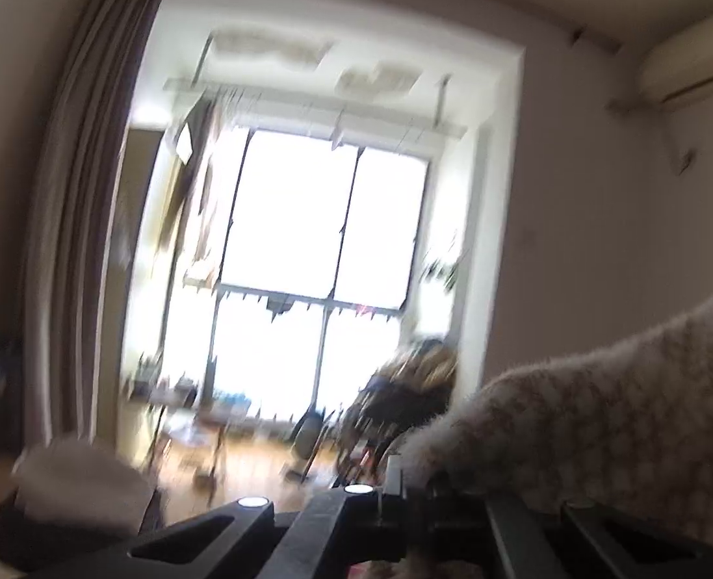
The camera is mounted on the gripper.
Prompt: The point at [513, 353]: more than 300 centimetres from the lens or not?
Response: No

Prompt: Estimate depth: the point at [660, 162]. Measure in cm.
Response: Close to 193.5 centimetres.

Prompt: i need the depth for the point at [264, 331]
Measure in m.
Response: The camera is 3.312 metres from the point at [264, 331].

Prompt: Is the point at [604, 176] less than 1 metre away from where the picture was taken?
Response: No

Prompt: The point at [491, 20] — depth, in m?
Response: The camera is 1.935 metres from the point at [491, 20].

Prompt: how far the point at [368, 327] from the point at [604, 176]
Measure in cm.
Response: Looks like 195.4 centimetres.

